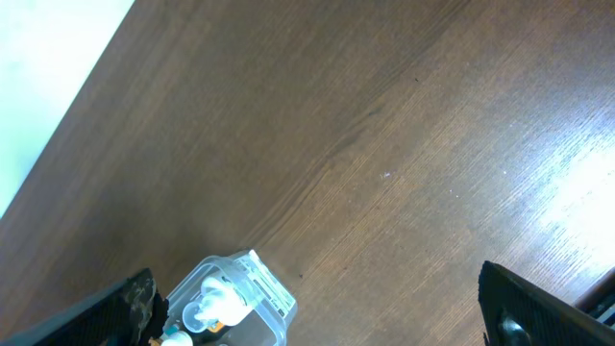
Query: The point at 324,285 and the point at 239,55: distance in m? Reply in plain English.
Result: Roughly 0.345 meters in a straight line.
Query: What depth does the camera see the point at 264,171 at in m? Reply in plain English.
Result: 0.439 meters, roughly.
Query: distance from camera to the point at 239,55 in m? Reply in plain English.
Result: Around 0.451 meters.
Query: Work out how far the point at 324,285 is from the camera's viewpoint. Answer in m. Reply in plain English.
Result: Its depth is about 0.416 meters.
